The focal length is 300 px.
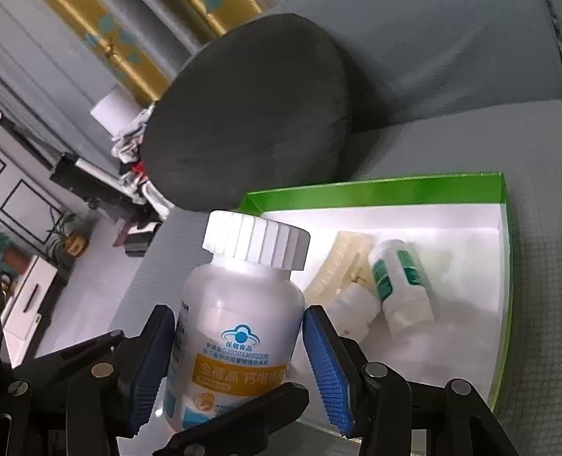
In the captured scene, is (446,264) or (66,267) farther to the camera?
(66,267)

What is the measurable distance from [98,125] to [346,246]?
1431mm

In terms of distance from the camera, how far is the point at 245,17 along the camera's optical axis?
75.5 centimetres

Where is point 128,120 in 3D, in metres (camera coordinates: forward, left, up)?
(0.962, 0.552, 0.405)

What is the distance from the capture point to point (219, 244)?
0.104 m

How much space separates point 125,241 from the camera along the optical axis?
1390 millimetres

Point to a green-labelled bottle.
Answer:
(397, 285)

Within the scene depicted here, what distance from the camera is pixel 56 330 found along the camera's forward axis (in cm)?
146.2

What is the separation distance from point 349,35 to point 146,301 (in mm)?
505

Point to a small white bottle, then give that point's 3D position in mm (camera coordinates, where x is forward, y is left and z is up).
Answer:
(358, 310), at (223, -61, -63)

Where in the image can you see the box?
(506, 290)

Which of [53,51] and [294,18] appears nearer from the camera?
[294,18]

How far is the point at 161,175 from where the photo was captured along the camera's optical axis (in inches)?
18.43

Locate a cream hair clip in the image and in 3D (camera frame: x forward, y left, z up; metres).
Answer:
[339, 266], at (0.267, -0.053, -0.035)

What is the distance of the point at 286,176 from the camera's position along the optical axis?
346 mm

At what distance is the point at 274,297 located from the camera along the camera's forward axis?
0.099 metres

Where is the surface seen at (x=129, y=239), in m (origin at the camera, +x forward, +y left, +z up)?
(1.379, 0.758, -0.054)

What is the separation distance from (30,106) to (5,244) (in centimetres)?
98.5

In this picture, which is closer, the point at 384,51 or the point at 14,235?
the point at 384,51

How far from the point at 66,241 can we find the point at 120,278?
832mm

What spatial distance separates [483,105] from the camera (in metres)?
0.343
